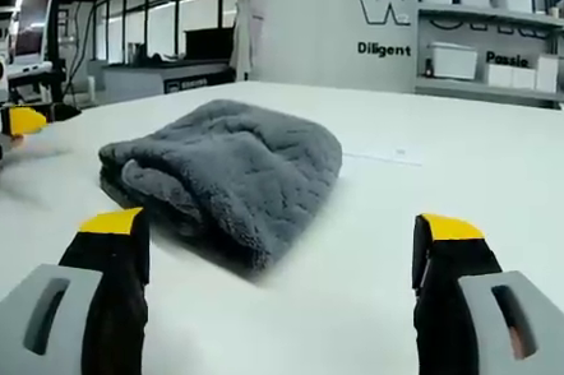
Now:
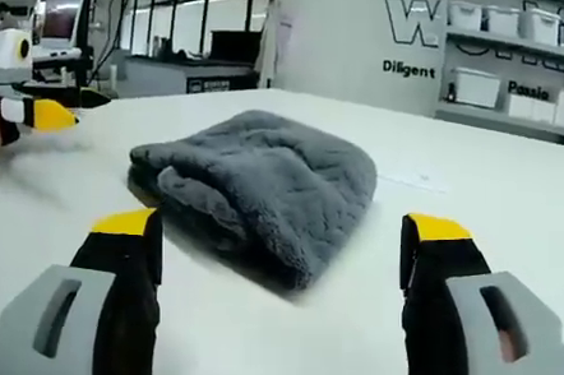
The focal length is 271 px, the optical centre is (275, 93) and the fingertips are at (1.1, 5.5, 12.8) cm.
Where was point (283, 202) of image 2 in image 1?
[240, 183]
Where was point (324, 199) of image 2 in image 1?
[282, 178]
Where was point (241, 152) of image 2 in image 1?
[202, 140]
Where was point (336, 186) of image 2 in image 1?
[296, 165]
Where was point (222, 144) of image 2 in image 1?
[186, 136]
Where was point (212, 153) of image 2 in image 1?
[173, 144]
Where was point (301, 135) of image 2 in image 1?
[261, 119]
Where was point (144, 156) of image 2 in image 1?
[111, 154]
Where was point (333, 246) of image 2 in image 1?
[295, 225]
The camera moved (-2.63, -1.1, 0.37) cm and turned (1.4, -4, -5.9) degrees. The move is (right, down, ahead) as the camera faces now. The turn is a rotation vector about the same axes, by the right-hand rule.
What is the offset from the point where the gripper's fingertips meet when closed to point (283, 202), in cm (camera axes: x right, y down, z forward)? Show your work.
Same point in image 1: (240, 183)
Lens distortion: too large to triangulate
Depth by eye ~ 19.0 cm
Right of the camera ~ 0.7 cm
Down from the camera ~ 8.1 cm
From the fingertips = (right, down, depth) - fingertips = (0.7, 8.1, 19.0) - (1.1, 5.5, 12.8) = (-0.4, 2.6, 6.2) cm
Between the fingers? no
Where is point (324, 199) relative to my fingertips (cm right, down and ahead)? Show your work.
Same point in image 1: (282, 178)
Lens distortion: too large to triangulate
Depth by eye ~ 19.8 cm
Right of the camera ~ 3.9 cm
Down from the camera ~ 8.3 cm
From the fingertips = (right, down, depth) - fingertips = (3.9, 8.3, 19.8) - (1.1, 5.5, 12.8) = (2.8, 2.8, 7.0) cm
Between the fingers? no
